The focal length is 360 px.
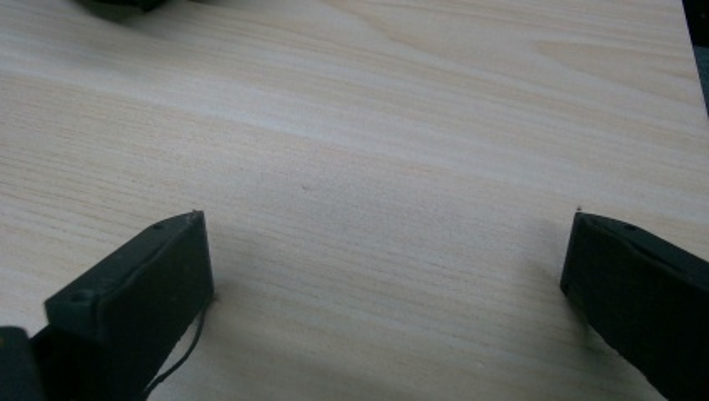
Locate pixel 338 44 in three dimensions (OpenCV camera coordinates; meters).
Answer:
(-0.006, -0.058, 0.136)

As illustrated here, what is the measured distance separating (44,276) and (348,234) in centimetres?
8.4

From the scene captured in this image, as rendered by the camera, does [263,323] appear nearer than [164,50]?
Yes

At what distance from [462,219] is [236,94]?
85mm

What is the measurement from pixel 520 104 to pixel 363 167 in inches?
2.33

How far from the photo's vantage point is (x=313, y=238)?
10.2 cm

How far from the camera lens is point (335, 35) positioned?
0.138 metres

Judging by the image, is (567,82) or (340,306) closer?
(340,306)

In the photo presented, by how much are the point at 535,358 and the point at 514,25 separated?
121 millimetres

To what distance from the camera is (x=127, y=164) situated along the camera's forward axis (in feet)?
0.374

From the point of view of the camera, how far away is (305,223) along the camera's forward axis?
0.102 metres

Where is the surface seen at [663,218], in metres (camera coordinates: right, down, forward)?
(0.089, 0.005, 0.103)

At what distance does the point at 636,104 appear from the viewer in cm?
12.2

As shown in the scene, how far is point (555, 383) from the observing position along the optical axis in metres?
0.085

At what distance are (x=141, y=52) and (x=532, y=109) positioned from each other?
0.466ft

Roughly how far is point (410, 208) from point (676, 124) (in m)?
0.094

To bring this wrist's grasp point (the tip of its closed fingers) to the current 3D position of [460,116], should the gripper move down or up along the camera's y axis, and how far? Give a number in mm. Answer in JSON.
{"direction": "up", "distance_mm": 35}

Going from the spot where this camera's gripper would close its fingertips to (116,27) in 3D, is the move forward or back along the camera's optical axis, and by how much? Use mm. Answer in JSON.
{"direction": "forward", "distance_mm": 31}

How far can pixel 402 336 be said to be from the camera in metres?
0.090

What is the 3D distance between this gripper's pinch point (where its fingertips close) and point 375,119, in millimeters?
34

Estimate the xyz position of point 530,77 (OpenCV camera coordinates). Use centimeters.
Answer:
(6.3, -4.3, 12.8)

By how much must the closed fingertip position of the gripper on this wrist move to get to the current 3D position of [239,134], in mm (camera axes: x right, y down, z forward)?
(-45, -28, 4)

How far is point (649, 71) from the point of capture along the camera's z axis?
129 millimetres

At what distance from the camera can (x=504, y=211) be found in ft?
0.341
